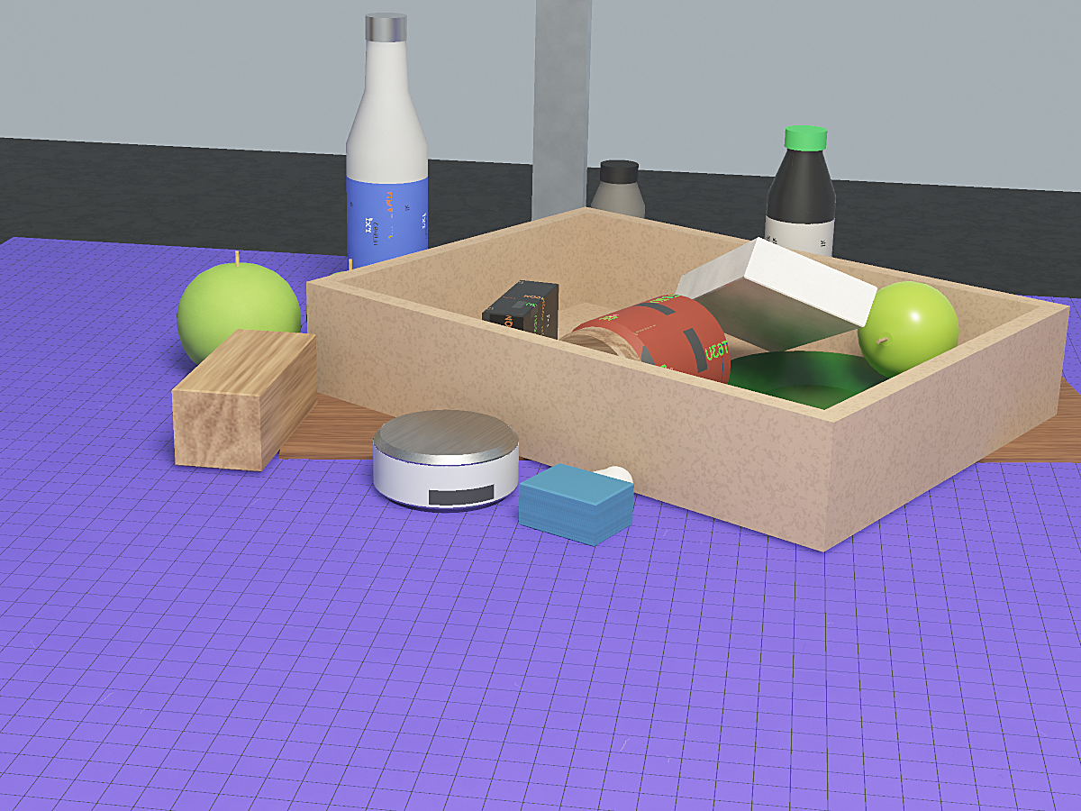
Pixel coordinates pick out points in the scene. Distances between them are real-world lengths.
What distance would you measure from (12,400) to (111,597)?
32.2cm

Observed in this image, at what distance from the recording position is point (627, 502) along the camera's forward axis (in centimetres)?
101.1

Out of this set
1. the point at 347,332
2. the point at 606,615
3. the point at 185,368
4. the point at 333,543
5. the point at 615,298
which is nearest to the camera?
the point at 606,615

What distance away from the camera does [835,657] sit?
0.88 m

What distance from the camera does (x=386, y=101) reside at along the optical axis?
130.2 cm

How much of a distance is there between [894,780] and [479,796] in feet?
0.58

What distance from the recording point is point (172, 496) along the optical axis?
1.05 meters

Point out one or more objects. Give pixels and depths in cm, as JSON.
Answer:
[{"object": "can", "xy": [445, 460], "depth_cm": 102.0}]

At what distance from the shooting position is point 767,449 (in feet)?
3.25

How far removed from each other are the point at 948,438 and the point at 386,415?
1.167 feet

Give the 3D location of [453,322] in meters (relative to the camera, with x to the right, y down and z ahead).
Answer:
(-0.054, -0.051, 1.120)

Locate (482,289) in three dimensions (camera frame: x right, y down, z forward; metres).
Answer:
(-0.042, -0.084, 1.320)

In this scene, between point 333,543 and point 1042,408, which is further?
point 1042,408

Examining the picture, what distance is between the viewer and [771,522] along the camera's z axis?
1.00 m

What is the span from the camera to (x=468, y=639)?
0.89 m

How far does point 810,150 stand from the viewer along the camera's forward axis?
129.8 cm

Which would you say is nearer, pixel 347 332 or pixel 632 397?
pixel 632 397

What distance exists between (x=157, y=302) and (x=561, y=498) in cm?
54.1
